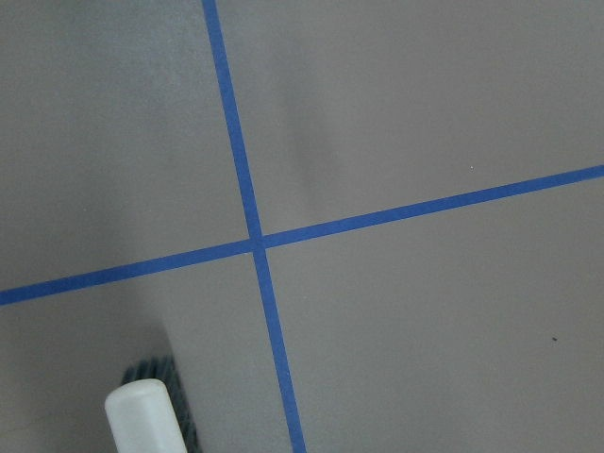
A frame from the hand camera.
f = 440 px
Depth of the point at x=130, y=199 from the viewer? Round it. 32 centimeters
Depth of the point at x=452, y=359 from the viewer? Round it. 36 centimeters
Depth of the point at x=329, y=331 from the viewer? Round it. 34 centimeters
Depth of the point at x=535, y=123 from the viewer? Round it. 37 centimeters
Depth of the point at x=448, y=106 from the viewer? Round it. 36 centimeters
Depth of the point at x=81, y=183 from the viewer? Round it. 31 centimeters
